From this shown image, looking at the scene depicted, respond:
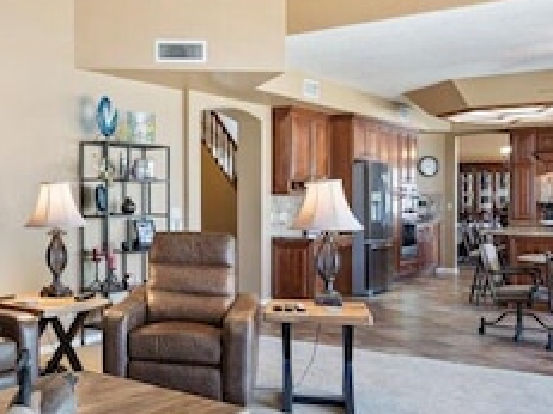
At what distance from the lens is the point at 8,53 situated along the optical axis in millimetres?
5218

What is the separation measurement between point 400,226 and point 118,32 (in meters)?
6.71

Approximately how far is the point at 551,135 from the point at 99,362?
931 cm

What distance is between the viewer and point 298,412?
4.39m

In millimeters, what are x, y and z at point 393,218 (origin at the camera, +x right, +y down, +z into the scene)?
(1601, 180, 11301)

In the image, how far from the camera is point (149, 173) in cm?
651

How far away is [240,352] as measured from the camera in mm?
4139

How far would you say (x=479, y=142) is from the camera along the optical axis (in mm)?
15574

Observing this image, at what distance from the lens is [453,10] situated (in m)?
6.18

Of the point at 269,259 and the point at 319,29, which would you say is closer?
the point at 319,29

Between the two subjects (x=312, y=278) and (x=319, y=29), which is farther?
(x=312, y=278)

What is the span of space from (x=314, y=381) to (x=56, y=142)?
2.76 meters

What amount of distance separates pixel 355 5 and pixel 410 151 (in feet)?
19.9

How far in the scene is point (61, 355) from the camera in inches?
191

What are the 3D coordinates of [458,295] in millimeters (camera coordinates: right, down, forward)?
(2247, 1171, 10269)

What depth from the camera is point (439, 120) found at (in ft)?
41.7

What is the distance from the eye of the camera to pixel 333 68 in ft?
26.9

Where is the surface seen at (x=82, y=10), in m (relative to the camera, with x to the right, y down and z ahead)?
(-1.66, -1.69, 5.86)

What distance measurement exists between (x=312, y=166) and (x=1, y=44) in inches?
198

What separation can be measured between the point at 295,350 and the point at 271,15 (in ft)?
9.51
